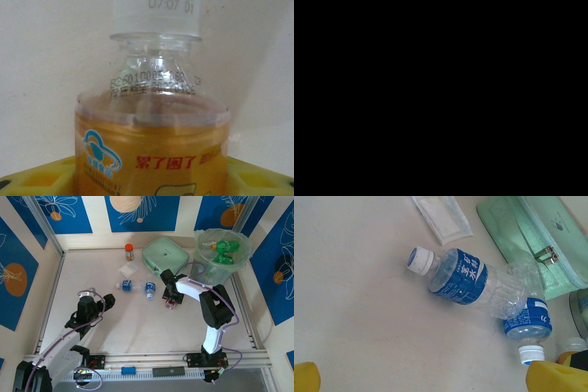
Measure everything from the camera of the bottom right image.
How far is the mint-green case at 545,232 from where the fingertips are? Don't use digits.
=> Thirty-seven centimetres
